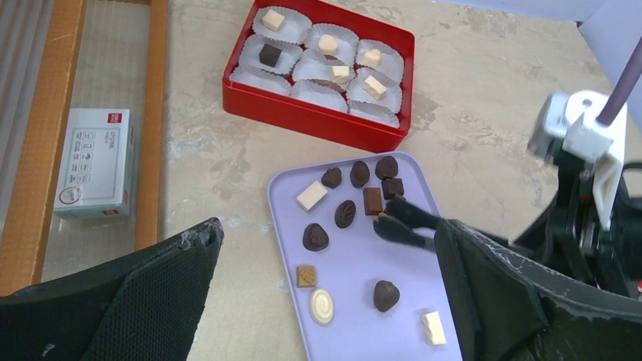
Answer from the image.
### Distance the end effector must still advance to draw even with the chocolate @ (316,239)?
134 millimeters.

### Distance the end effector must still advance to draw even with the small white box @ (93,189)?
126 millimeters.

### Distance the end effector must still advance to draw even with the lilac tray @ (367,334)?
46 millimeters.

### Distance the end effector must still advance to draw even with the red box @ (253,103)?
280 millimeters.

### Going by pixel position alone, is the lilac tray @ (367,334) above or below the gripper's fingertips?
Below.

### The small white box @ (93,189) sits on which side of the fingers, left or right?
Left.

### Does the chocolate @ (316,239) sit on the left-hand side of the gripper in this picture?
Yes.

